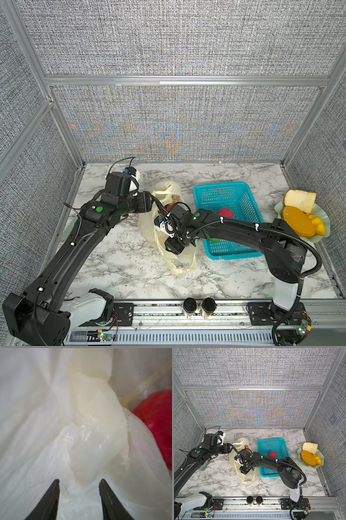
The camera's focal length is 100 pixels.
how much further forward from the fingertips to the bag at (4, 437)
3.7 in
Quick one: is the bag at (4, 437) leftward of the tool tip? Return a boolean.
True
